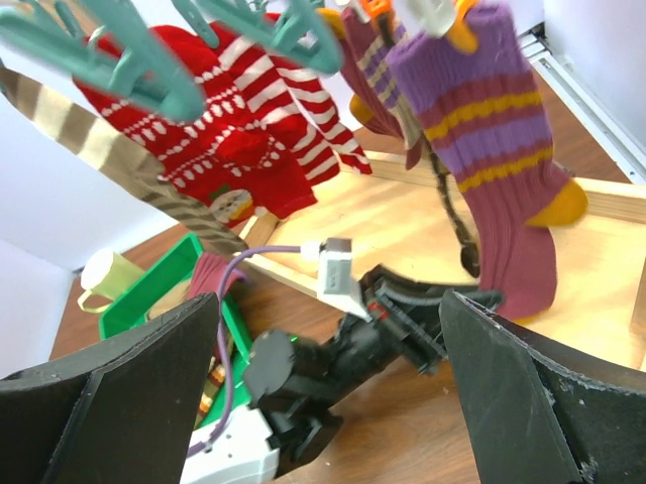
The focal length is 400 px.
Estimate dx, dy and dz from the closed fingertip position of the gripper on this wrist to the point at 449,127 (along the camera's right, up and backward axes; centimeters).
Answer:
(8.7, 10.5, -13.4)

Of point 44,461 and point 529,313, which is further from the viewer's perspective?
point 529,313

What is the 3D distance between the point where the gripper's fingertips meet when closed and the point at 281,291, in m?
0.49

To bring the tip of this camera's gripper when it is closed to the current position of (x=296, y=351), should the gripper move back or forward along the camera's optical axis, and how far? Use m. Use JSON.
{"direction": "forward", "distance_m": 0.187}

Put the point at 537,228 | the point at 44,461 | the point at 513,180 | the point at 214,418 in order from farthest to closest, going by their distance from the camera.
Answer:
the point at 214,418, the point at 537,228, the point at 513,180, the point at 44,461

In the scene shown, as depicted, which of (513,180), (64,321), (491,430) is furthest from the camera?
(64,321)

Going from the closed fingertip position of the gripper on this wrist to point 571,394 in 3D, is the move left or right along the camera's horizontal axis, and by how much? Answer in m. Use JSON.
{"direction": "right", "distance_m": 0.043}

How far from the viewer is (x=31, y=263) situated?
3.120 ft

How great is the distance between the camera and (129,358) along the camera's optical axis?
84 mm

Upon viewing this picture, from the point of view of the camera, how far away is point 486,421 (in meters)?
0.10

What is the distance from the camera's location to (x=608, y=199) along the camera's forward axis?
42.6cm

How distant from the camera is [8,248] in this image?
3.005ft

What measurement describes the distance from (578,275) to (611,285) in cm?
3.1

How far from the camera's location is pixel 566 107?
21.76 inches

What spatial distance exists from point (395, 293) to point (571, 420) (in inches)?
11.22

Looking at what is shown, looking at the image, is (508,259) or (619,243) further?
(619,243)

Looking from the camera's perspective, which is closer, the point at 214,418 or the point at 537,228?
the point at 537,228

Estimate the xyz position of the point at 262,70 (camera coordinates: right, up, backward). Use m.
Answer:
(-0.073, 0.192, -0.425)

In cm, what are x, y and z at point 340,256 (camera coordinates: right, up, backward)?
(0.8, -0.7, -33.8)

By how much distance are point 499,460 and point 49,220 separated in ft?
3.43

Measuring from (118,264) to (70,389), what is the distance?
29.58 inches

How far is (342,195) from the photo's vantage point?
670 mm

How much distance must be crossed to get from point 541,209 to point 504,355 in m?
0.29

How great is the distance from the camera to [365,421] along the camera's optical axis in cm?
47.0

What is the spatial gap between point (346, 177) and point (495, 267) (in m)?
0.36

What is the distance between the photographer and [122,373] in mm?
81

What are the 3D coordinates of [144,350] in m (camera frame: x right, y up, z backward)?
(-0.043, -0.023, -0.090)
